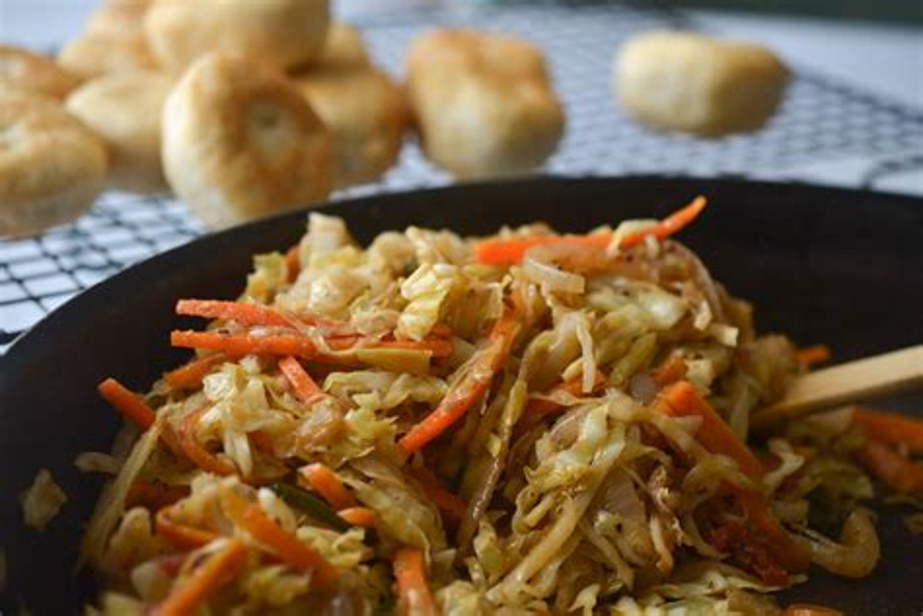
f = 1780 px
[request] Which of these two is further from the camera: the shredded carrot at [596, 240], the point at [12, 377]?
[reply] I'd go with the shredded carrot at [596, 240].
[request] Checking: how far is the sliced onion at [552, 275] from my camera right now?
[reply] Around 45.1 centimeters.
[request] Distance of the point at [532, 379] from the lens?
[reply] 43.8 centimeters.
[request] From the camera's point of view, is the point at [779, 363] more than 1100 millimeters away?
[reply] no
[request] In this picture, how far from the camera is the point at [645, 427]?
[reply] 43.5 centimeters or so.
